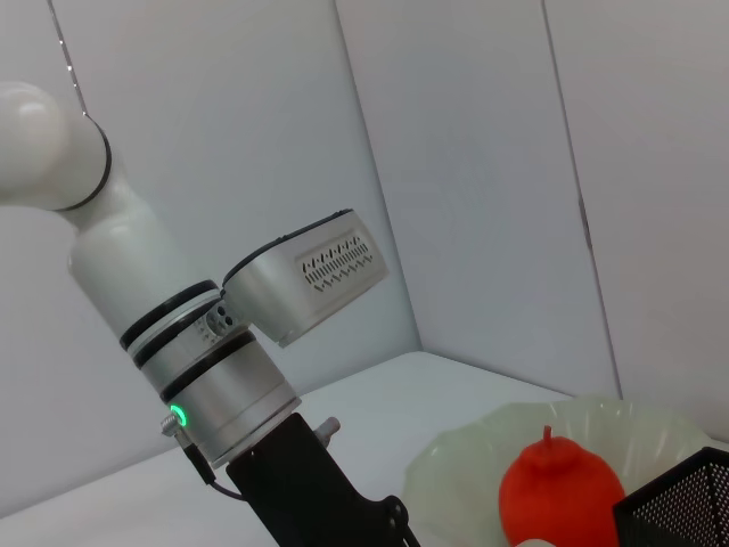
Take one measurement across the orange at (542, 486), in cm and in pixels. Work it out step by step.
Physical span ≈ 8.1 cm
Opposite edges: (500, 486), (621, 486)
Apparent span = 621 − 500 = 121 px
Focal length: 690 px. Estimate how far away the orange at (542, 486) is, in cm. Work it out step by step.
Distance from the camera = focal length × physical span ÷ apparent span = 690 × 8.1 ÷ 121 = 46.2 cm
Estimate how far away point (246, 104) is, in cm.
87.4
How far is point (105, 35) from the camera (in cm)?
79.7
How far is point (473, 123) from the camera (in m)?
0.722
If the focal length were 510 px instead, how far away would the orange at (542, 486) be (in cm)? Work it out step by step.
Distance from the camera = focal length × physical span ÷ apparent span = 510 × 8.1 ÷ 121 = 34.1 cm
